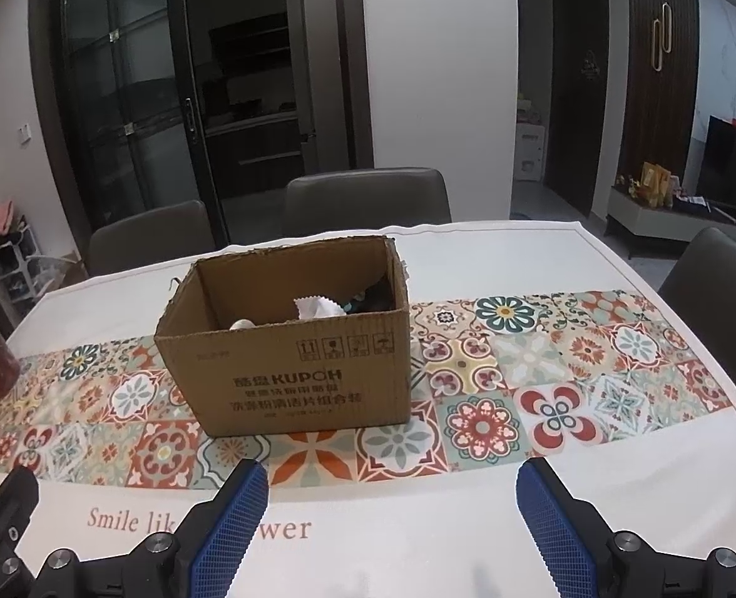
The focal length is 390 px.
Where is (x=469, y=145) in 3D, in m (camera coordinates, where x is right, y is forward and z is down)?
(0.410, 1.504, -0.661)

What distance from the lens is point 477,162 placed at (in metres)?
1.54

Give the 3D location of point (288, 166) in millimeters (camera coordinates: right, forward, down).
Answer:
(-761, 3487, -1282)

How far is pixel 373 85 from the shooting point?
136.3cm

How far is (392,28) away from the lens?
1.23m

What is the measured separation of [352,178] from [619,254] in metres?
2.20

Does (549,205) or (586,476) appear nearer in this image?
(586,476)

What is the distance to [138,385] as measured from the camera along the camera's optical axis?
1.615ft

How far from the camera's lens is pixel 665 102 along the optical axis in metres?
1.87

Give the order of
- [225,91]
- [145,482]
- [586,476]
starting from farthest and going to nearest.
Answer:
[225,91] > [145,482] > [586,476]

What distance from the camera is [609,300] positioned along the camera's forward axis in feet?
1.85

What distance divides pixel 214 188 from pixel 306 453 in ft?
5.31

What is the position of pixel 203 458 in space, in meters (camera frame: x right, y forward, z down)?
(-0.190, 0.381, 0.172)

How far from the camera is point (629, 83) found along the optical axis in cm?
186.8

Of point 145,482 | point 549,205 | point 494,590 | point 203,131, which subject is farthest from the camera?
point 549,205

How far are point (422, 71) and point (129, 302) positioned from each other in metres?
1.30

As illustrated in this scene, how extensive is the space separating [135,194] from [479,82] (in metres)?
1.67

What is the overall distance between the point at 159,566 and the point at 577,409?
0.44 m

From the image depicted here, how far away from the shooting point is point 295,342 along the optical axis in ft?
1.06

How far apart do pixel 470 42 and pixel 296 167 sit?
2.50 m

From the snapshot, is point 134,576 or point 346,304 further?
point 346,304

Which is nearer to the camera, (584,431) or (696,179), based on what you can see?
(584,431)

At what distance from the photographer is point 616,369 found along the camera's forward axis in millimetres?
432
